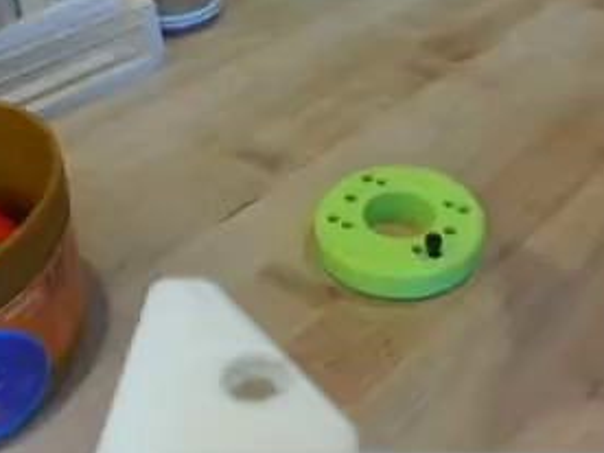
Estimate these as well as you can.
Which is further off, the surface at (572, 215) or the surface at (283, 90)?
the surface at (283, 90)
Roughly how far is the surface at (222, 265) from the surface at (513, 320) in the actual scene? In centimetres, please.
15.0 cm
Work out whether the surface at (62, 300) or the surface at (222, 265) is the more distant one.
the surface at (222, 265)
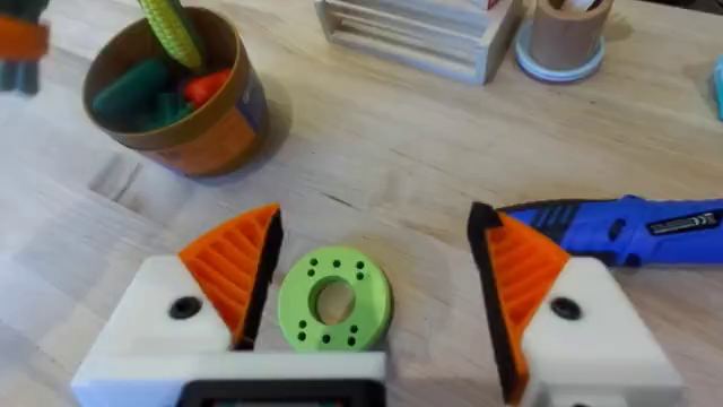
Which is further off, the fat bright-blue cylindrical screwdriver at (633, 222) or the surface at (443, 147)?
the surface at (443, 147)
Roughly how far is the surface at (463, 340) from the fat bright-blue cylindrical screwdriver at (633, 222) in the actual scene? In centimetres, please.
14.6 cm
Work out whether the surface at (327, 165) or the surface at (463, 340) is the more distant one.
the surface at (327, 165)
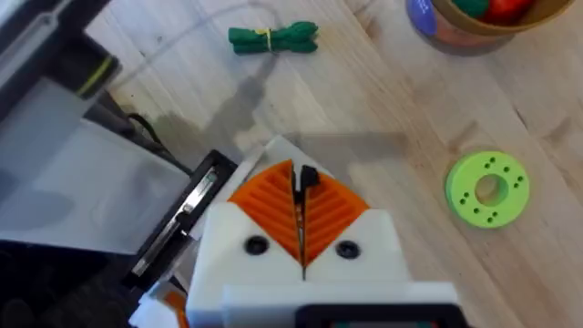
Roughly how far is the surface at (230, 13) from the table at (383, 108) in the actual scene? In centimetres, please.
21.0 cm
